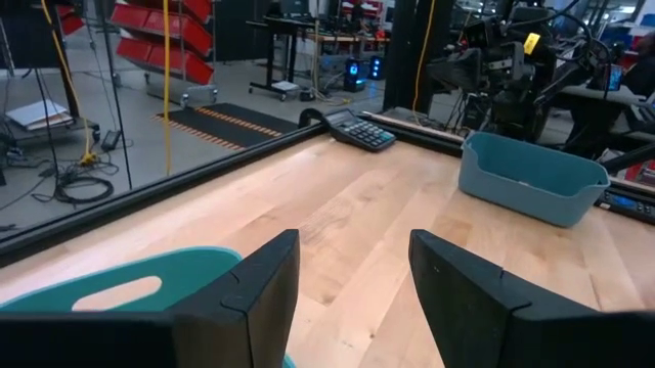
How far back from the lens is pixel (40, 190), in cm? About 191.5 centimetres
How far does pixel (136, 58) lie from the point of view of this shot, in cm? About 360.9 centimetres
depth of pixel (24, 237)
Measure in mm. About 298 millimetres
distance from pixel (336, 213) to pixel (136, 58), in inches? About 160.9 inches
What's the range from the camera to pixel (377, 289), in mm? About 325 millimetres
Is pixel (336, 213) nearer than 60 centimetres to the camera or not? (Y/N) Y
